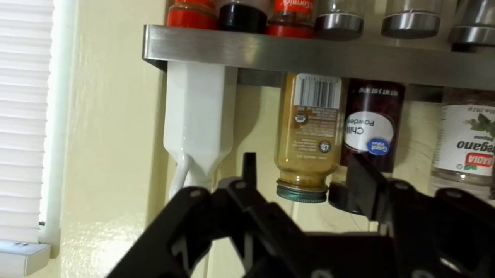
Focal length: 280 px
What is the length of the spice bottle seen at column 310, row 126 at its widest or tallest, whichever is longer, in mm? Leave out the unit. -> 98
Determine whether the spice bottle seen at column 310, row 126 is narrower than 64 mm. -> yes
